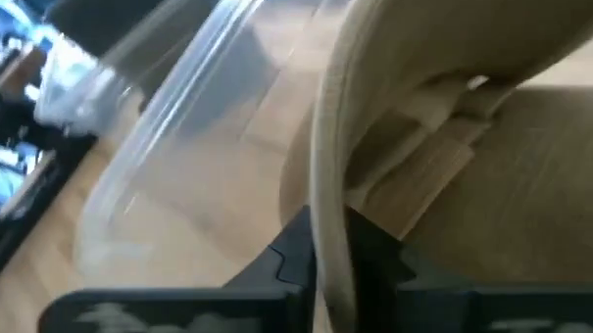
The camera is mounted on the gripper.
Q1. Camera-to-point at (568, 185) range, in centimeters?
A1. Approximately 20.3 cm.

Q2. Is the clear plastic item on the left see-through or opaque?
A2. It is see-through, with the surface visible through it.

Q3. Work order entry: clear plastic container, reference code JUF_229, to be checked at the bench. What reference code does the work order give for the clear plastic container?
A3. The work order gives the reference code JUF_229.

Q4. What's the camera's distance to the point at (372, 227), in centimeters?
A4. Approximately 8.5 cm.

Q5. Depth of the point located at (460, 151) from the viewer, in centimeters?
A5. Approximately 23.0 cm.

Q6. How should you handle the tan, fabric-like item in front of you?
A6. Grip it gently by its edge and lift it slowly so that it doesn't snag or get pulled out of shape.

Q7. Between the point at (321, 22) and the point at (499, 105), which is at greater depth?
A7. The point at (321, 22).

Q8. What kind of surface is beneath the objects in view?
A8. A light wood-look surface

